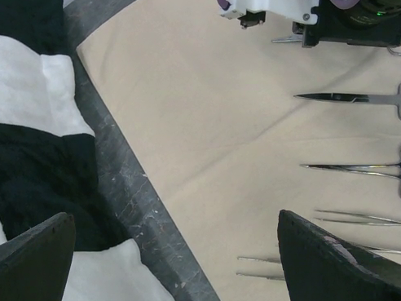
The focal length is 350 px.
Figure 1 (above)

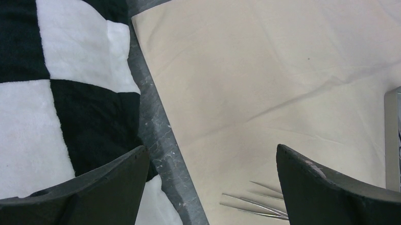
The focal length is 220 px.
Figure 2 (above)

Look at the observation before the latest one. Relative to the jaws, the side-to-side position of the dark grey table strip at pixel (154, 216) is 2.7 cm left.
